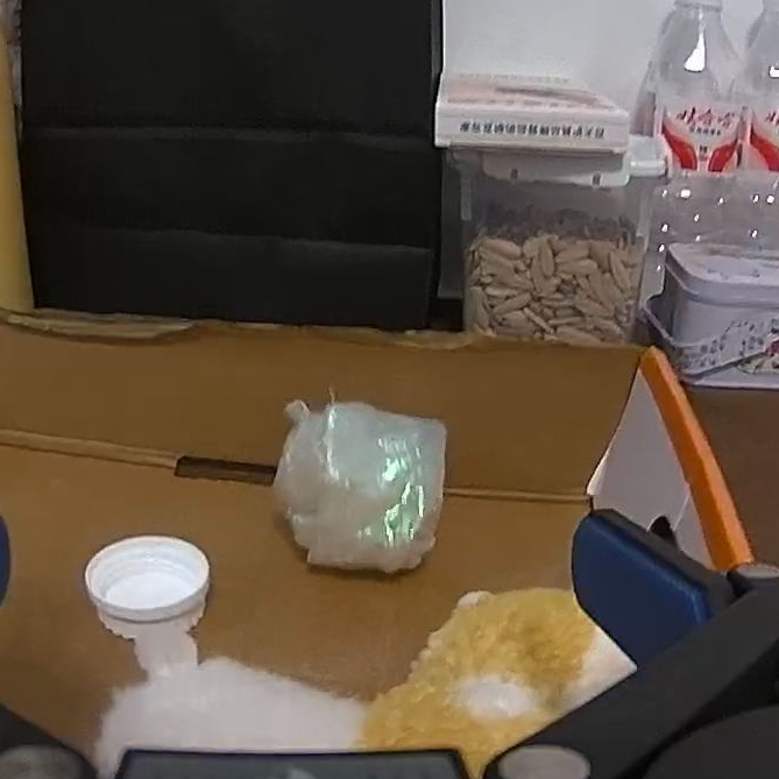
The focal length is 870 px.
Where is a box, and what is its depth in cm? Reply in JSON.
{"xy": [735, 318], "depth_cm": 43.4}
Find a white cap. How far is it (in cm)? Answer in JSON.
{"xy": [147, 587], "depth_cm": 27.2}
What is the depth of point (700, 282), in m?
0.44
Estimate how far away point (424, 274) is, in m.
0.49
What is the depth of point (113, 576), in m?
0.28
